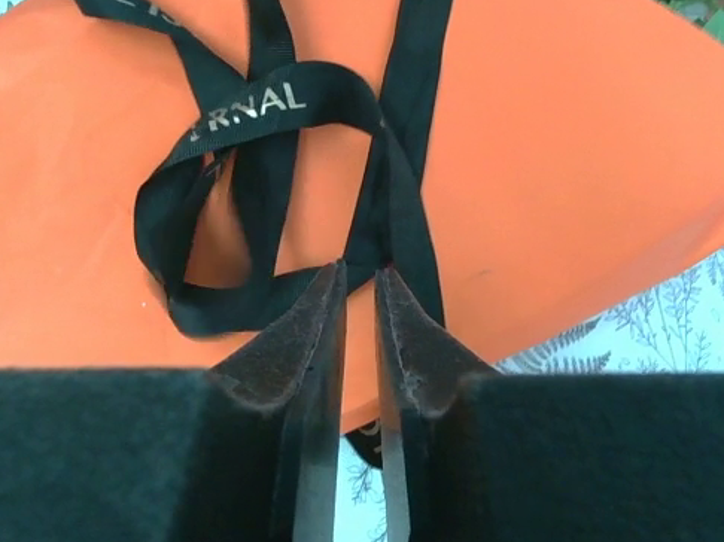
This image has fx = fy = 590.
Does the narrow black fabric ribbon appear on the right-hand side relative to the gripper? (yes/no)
No.
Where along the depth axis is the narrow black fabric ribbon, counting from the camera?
8.2 in.
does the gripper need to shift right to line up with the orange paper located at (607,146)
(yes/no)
Yes.
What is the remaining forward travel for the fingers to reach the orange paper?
4.3 in.
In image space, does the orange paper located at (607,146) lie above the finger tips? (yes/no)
Yes.
